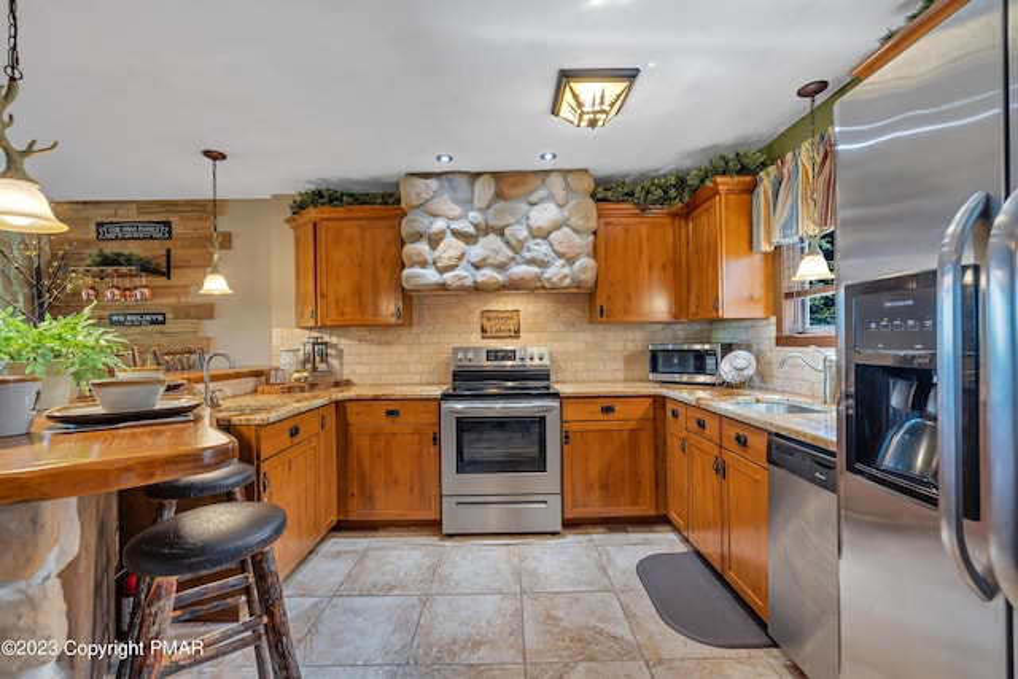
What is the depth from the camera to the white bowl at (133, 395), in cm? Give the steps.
Opposite edges: (91, 388), (165, 386)
True span parallel to the image plane ≈ 20.1 cm
Span in pixels = √((165 - 91)² + (388 - 386)²) = 74 px
Focal length ≈ 460 px
Depth = focal length · true span / span in pixels = 460 · 20.1 / 74 = 124.9 cm
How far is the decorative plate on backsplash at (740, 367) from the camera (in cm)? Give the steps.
Opposite edges: (718, 367), (757, 367)
True span parallel to the image plane ≈ 24.6 cm
Span in pixels = 757 - 718 = 39 px
Depth = focal length · true span / span in pixels = 460 · 24.6 / 39 = 290.2 cm
